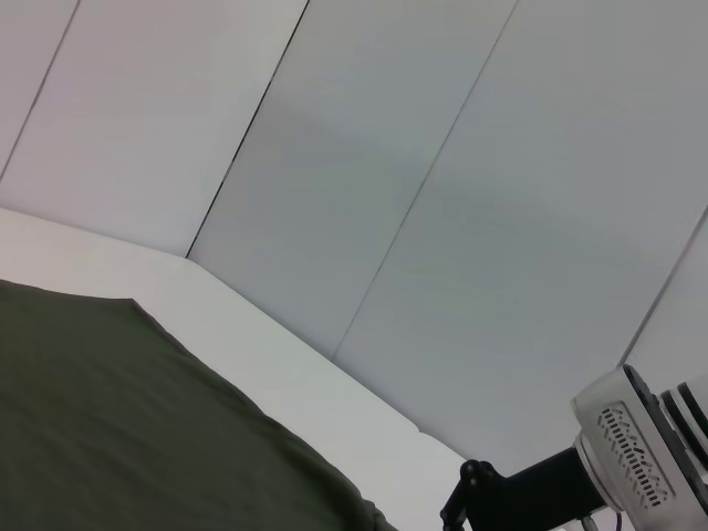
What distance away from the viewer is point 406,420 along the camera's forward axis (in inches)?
37.27

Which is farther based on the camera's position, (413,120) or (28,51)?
(413,120)

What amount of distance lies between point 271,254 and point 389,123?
295 millimetres

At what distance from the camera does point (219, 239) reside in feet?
3.942

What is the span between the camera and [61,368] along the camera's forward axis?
0.578 m

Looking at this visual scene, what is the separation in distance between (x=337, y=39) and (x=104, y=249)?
1.687 feet

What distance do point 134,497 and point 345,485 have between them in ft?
0.650

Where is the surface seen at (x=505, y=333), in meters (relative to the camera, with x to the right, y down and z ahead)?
(0.213, 0.086, 0.913)

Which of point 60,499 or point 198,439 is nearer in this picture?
point 60,499

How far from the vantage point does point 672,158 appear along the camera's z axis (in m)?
0.840

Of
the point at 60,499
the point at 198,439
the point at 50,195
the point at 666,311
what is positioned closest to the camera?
the point at 60,499

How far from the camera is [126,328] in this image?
28.81 inches

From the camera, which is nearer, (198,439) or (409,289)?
(198,439)

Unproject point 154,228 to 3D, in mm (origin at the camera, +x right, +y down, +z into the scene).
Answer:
(-327, -71, 1150)

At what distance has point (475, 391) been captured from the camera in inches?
36.28

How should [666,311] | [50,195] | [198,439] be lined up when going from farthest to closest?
[50,195], [666,311], [198,439]

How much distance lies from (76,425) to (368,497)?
28.1 centimetres

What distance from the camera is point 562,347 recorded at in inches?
34.25

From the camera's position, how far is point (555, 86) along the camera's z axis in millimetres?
933

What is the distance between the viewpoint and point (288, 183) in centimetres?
114.7

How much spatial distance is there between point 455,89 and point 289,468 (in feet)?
2.116

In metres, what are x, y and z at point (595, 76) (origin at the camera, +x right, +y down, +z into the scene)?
(0.331, -0.258, 0.906)

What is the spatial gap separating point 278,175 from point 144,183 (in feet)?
0.721
